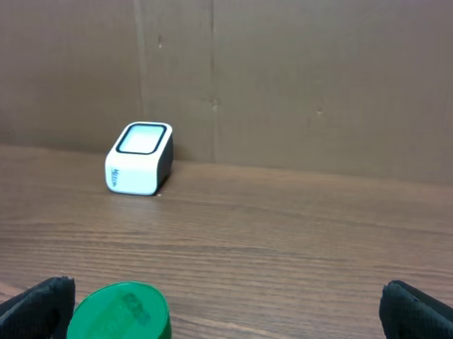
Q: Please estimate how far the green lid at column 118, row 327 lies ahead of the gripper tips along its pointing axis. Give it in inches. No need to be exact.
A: about 3 inches
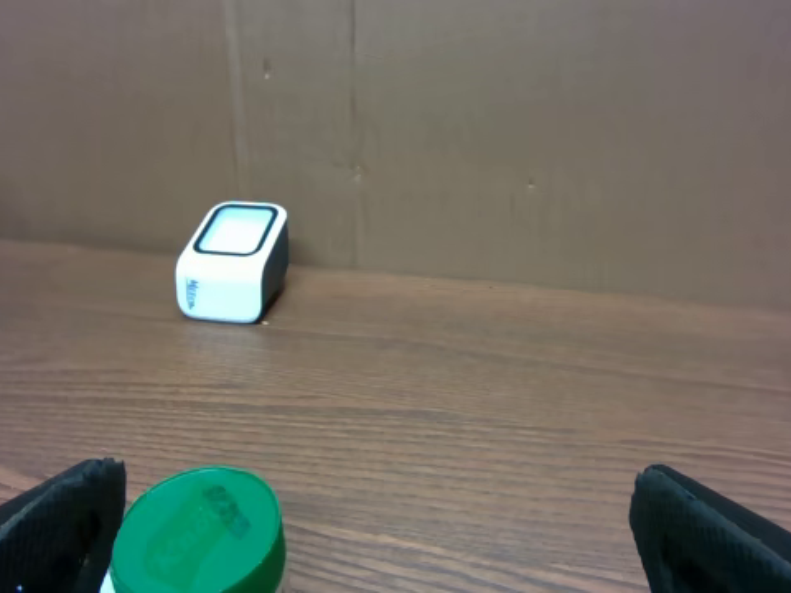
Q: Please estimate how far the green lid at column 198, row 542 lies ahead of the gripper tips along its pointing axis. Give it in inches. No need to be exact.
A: about 3 inches
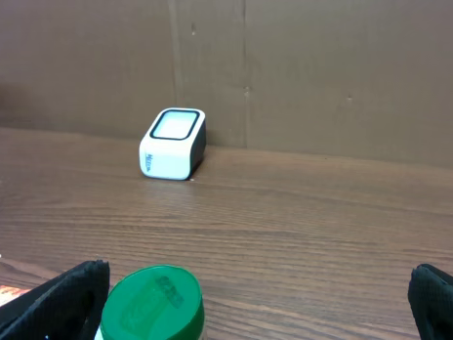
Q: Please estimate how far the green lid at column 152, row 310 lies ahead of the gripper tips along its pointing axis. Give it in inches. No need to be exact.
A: about 3 inches
